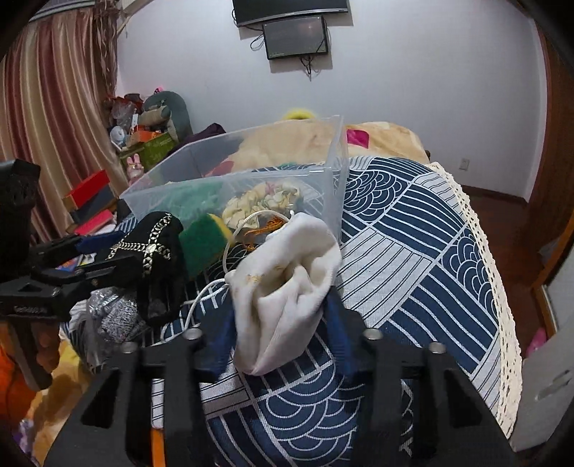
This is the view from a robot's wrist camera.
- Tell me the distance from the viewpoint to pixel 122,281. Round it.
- Approximately 13 cm.
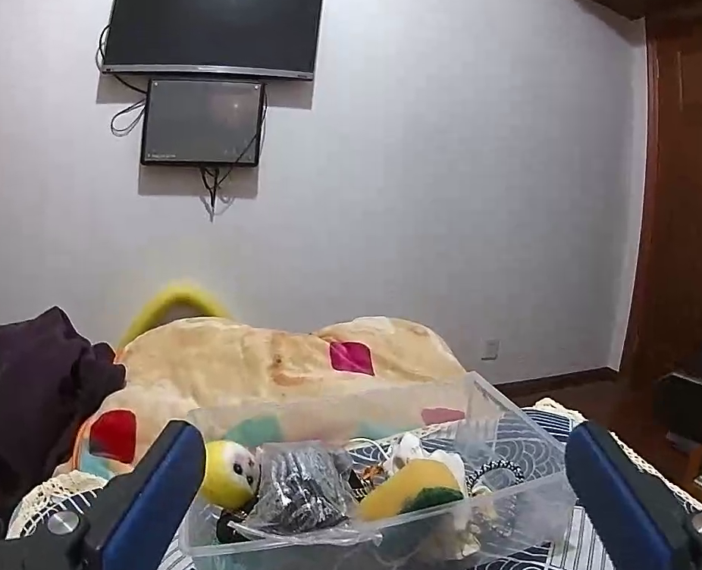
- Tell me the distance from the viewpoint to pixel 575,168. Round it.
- Approximately 199 cm.
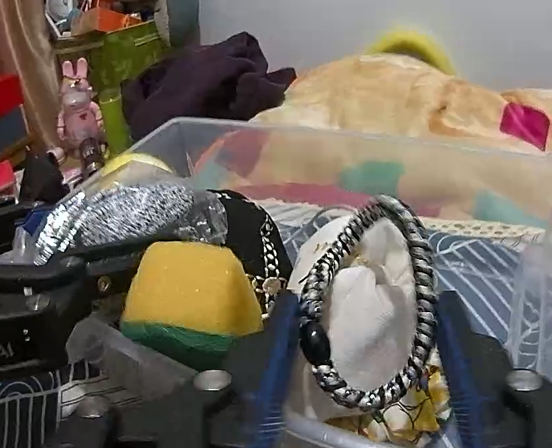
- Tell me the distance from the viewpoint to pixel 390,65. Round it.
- Approximately 71 cm.
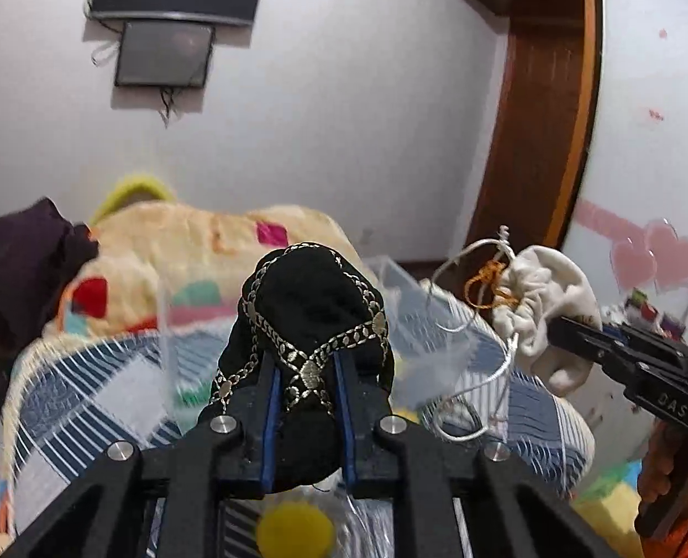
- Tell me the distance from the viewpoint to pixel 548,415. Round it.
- Approximately 30 cm.
